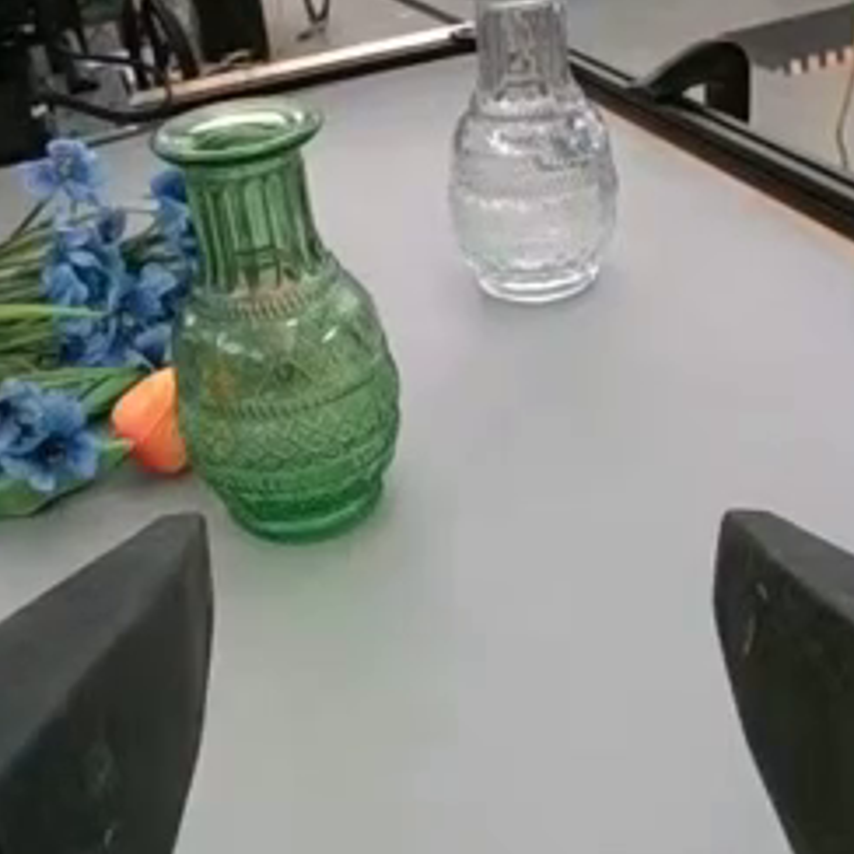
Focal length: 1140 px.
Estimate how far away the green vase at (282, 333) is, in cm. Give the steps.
Physical size: about 13.8 cm
Opposite edges: (261, 98), (301, 541)
Apparent size = sqrt((301 - 261)^2 + (541 - 98)^2) = 445 px
Depth = focal length * physical size / apparent size = 1140 * 13.8 / 445 = 35.4 cm
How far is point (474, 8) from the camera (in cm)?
46.0
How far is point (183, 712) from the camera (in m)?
0.091
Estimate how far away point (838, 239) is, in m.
0.507
